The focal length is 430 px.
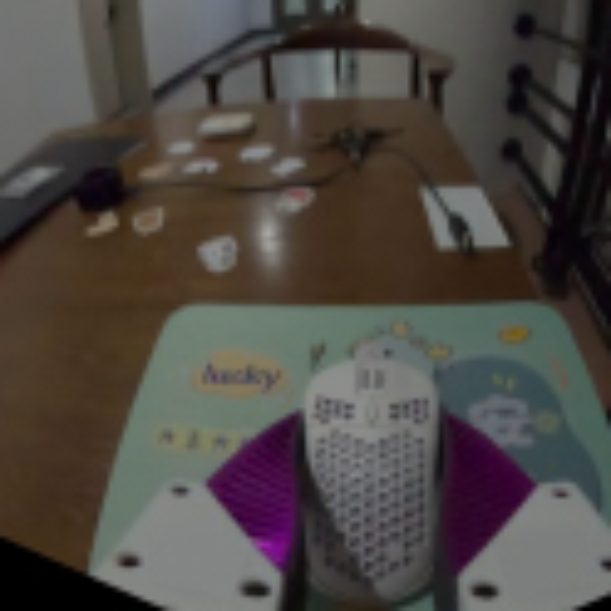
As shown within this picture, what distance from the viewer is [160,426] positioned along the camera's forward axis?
0.725ft

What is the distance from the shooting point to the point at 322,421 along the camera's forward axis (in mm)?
152

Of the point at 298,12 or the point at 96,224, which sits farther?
the point at 298,12

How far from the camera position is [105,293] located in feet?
1.033

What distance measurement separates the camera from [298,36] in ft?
3.728

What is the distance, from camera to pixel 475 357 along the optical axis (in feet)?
0.771

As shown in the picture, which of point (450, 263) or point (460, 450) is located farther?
point (450, 263)

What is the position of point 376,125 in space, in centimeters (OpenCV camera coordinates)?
(9.1, -23.8, 53.3)

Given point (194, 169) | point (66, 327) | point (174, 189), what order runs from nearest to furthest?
point (66, 327) → point (174, 189) → point (194, 169)

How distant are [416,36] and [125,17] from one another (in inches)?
115.63

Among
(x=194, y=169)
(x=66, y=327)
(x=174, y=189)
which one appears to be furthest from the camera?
(x=194, y=169)

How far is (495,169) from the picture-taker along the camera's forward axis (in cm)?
144.6

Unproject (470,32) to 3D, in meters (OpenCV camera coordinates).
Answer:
(0.521, -0.904, 1.142)

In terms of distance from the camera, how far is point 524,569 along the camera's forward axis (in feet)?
0.243

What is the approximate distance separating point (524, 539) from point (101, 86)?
3.827 metres

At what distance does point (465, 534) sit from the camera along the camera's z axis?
3.63 inches

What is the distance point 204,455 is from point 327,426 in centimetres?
8.8

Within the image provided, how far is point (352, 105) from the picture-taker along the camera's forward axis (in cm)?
60.6

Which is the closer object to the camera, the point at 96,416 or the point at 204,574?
the point at 204,574

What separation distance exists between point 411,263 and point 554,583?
261 mm

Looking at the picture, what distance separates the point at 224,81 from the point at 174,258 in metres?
4.285

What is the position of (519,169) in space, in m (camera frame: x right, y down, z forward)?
(0.753, -0.477, 1.342)

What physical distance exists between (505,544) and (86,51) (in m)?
3.337
